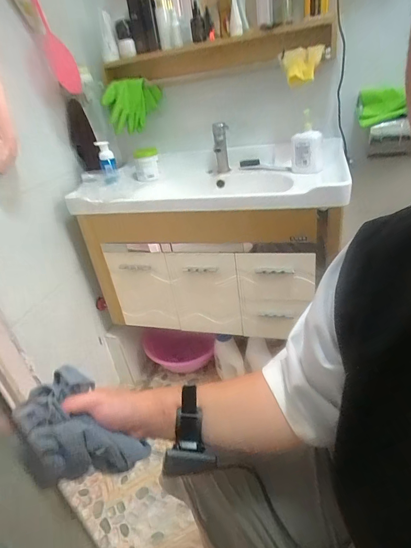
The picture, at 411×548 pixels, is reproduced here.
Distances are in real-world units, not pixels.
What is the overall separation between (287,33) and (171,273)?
2.488ft

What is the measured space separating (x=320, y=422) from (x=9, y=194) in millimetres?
929

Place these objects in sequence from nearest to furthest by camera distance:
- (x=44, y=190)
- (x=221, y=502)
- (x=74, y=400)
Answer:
(x=74, y=400)
(x=221, y=502)
(x=44, y=190)

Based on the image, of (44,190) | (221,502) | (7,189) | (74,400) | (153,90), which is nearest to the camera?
(74,400)

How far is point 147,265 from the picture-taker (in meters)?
1.053

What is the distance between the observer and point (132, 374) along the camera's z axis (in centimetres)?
139.2

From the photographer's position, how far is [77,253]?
46.52 inches

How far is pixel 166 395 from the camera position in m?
0.470

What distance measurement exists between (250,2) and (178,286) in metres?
0.947

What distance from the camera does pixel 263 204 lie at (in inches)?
32.63

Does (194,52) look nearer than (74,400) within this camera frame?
No

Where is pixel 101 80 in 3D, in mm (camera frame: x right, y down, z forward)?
(-355, -662, 1145)

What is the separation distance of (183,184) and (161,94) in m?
0.319

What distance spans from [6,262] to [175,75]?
0.822 m

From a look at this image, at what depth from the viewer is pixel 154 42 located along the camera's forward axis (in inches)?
41.36

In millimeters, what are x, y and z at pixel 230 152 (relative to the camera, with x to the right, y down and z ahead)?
(88, -419, 1160)

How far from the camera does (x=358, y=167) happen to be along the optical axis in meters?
1.126

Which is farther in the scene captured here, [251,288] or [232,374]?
[232,374]

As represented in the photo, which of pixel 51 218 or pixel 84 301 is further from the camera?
pixel 84 301

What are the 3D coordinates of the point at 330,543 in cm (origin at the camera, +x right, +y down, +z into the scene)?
(16.5, 35.7, 44.3)

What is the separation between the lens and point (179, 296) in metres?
1.070

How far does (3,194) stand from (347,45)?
103.4 centimetres

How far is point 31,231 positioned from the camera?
1.015 meters
